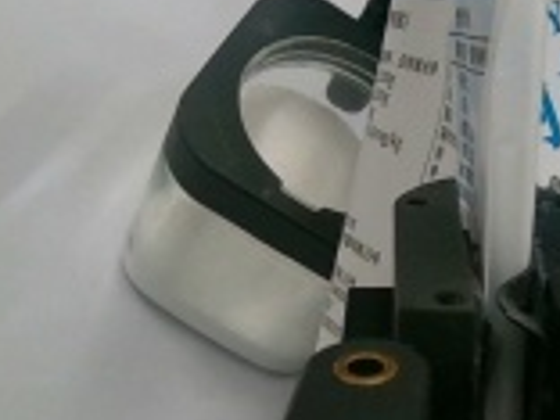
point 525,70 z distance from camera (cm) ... 8.7
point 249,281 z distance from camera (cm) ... 22.3
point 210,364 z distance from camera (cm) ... 24.8
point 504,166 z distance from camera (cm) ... 8.9
